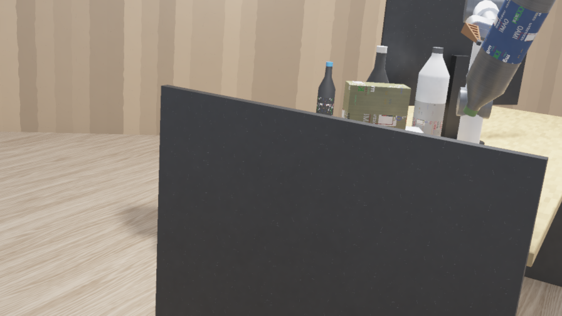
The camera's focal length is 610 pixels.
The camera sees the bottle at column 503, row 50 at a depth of 1.24 meters.
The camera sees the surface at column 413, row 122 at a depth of 1.82 meters.
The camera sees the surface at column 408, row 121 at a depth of 2.26 meters.
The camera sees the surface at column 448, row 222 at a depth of 0.98 meters.
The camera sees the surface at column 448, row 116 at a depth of 1.96 meters.
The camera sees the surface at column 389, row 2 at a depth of 1.78 meters.
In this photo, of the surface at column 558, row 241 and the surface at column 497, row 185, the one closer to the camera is the surface at column 497, row 185.
